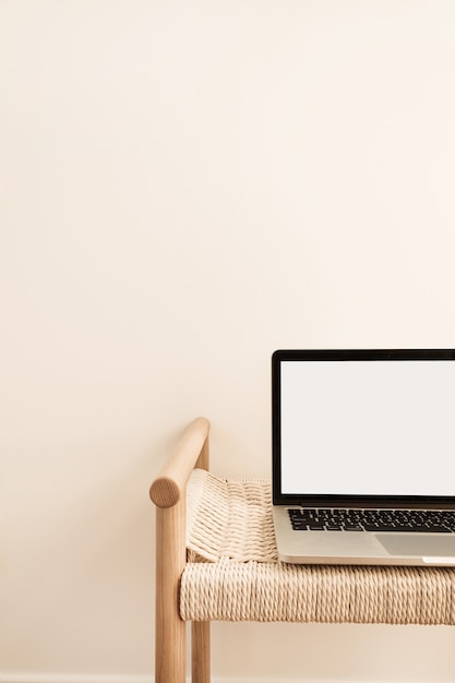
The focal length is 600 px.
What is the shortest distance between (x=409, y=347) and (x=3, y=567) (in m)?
0.91

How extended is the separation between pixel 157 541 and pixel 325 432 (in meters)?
0.33

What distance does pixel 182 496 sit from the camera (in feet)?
2.32

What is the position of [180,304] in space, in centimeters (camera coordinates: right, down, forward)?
(-9, -7, 117)

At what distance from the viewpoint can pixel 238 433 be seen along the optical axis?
1174 millimetres

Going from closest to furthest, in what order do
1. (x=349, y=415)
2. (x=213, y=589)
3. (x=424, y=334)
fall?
(x=213, y=589), (x=349, y=415), (x=424, y=334)

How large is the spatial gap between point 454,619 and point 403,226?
0.71 m

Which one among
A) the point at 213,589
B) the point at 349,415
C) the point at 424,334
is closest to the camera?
the point at 213,589

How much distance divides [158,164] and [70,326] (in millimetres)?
361

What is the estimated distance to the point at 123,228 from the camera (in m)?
1.17

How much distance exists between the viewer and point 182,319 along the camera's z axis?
1.17m

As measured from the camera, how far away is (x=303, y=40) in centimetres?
115

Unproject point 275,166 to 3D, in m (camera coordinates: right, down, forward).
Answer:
(0.09, -0.34, 1.16)

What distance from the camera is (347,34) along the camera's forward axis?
1.15m

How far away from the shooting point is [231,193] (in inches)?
45.8

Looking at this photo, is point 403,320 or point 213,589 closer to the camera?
point 213,589

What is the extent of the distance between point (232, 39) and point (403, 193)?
0.44 m

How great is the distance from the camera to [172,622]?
705mm

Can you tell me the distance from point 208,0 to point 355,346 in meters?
0.73

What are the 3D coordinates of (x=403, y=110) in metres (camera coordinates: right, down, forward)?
(0.34, -0.44, 1.15)

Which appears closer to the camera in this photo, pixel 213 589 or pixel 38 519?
pixel 213 589

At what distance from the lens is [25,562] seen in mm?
1191
